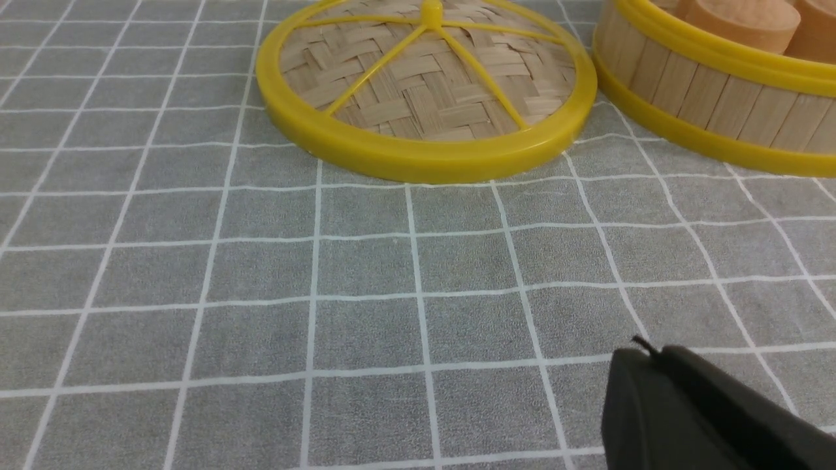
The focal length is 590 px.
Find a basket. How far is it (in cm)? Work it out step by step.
Location: (735, 100)
Edges: (698, 151), (736, 43)
Span in pixels = sqrt((736 - 698)^2 + (151 - 43)^2) = 114 px
Actual span: about 6.3 cm
Depth = focal length * actual span / span in pixels = 590 * 6.3 / 114 = 32.6 cm
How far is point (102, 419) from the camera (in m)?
0.214
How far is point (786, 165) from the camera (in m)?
0.334
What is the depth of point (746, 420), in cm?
9.0
